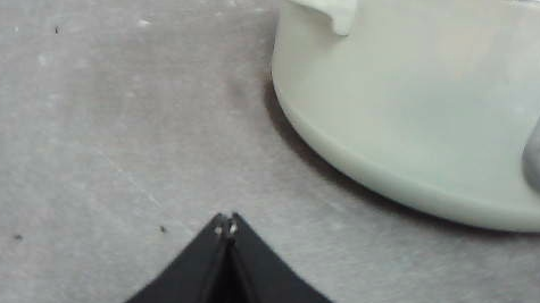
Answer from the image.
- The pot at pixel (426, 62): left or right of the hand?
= right
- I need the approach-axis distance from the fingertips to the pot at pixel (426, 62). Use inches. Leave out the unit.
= 4.3
